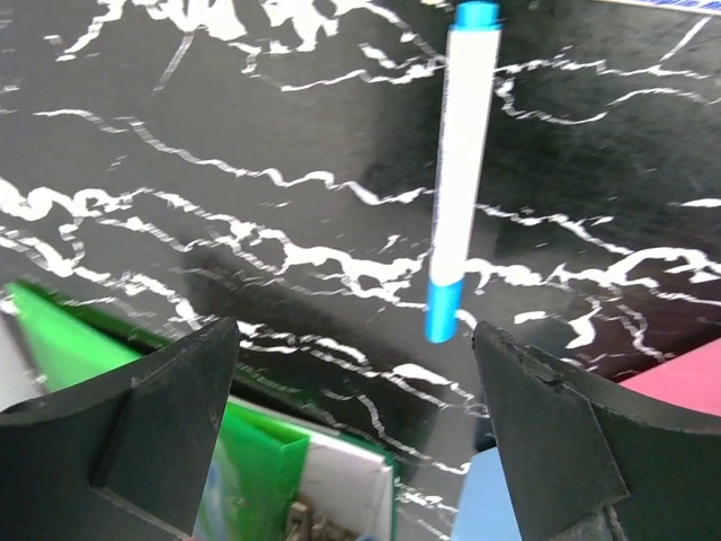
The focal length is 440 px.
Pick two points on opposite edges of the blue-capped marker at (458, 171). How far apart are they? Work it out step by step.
Real size: about 1.4 cm
Opposite edges: (438, 169), (479, 175)
Apparent size = sqrt((479 - 438)^2 + (175 - 169)^2) = 41 px
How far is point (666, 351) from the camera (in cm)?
16.3
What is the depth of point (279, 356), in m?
0.248
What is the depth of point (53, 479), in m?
0.062
